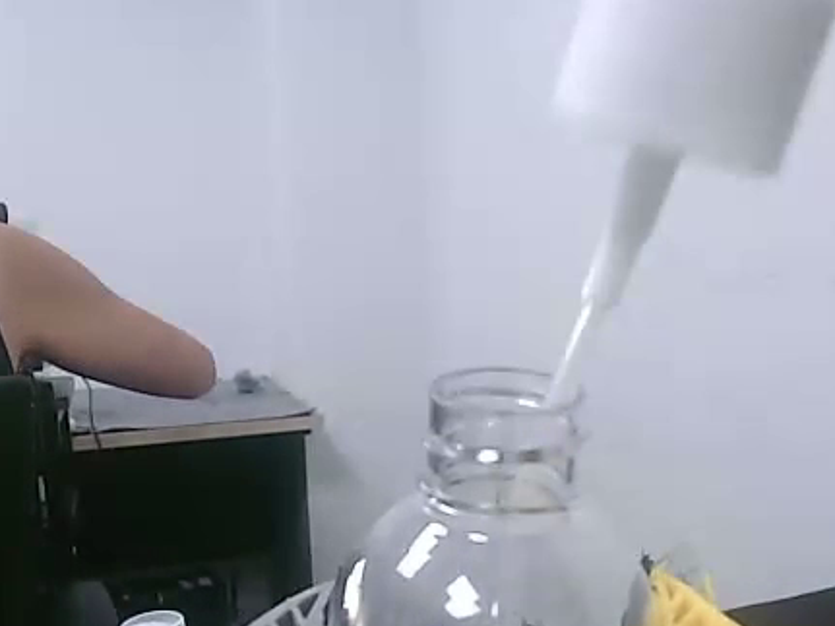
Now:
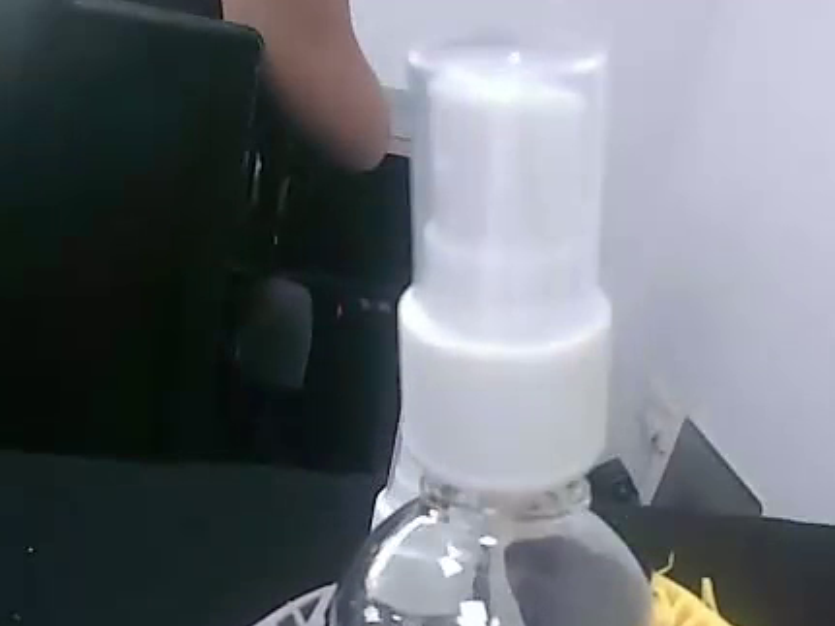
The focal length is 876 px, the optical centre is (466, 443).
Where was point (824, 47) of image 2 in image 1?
[520, 285]
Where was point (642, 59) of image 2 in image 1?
[387, 324]
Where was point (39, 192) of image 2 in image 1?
out of view
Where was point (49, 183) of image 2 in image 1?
out of view
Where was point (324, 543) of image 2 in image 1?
out of view
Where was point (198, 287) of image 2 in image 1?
[2, 616]
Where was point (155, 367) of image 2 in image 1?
out of view
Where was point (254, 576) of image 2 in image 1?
out of view
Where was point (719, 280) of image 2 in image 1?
hidden
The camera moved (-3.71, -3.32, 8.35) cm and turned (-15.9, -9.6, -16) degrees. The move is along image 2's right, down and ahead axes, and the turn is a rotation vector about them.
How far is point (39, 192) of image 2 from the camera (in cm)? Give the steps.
Match in image 1: out of view, so can't triangulate
Depth by eye ≈ 47.8 cm
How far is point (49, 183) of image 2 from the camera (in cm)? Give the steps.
Match in image 1: out of view, so can't triangulate
Depth by eye ≈ 47.7 cm
